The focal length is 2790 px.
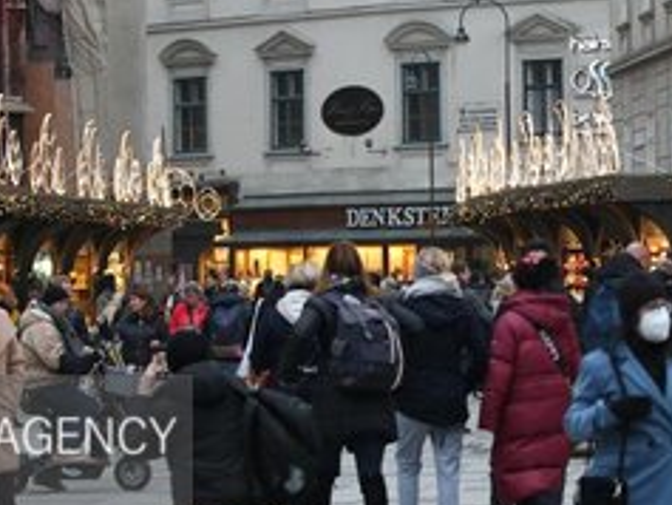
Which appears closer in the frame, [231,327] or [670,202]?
[231,327]

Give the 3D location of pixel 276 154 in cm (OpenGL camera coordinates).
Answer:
(-166, 273, -7796)

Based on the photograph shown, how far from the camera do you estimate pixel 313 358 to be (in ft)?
55.4

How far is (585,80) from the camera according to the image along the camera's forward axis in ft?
218

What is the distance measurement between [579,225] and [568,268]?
1.61 meters

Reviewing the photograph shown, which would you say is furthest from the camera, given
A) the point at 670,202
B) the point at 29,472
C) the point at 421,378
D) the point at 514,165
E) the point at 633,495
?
the point at 514,165

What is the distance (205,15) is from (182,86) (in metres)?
2.17

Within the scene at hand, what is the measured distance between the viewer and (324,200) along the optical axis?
253ft

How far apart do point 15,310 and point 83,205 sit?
1120 centimetres

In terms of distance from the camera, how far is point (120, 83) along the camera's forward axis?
65.8 metres

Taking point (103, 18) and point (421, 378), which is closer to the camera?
point (421, 378)

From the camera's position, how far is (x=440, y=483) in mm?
17596

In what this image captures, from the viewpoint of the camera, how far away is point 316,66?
7768 centimetres

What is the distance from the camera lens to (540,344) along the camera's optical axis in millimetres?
16401

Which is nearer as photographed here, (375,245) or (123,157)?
(123,157)

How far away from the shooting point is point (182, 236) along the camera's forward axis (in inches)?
2761

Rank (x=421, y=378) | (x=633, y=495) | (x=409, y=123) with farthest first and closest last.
1. (x=409, y=123)
2. (x=421, y=378)
3. (x=633, y=495)

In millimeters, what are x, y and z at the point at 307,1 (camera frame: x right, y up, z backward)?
(-790, 6984, -77531)

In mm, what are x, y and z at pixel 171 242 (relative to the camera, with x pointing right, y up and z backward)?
(-4050, 246, -68900)

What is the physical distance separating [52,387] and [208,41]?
55299 millimetres

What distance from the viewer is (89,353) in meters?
22.0

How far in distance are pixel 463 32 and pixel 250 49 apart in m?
7.43

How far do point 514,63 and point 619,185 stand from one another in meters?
28.3
